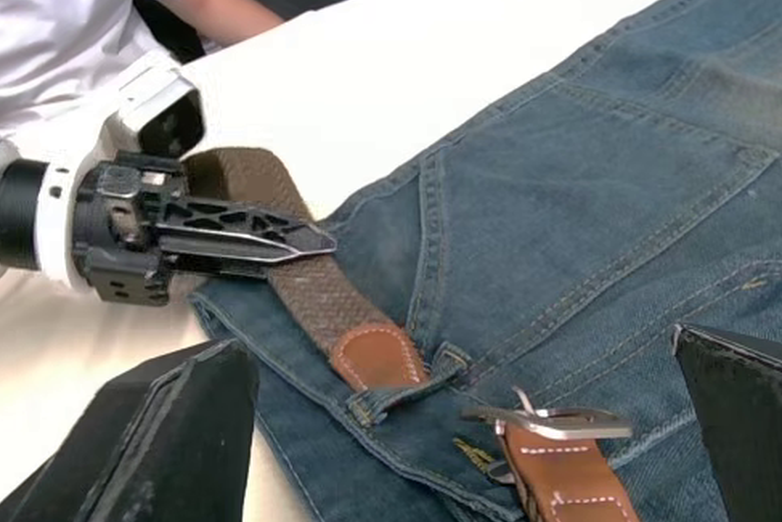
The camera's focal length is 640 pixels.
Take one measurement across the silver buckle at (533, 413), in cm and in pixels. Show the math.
True span ≈ 5.1 cm
Edge pixels: (475, 408), (628, 422)
Span in the image = √((628 − 475)² + (422 − 408)²) = 154 px
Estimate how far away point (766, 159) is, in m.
0.308
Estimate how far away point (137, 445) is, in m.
0.064
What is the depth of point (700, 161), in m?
0.318
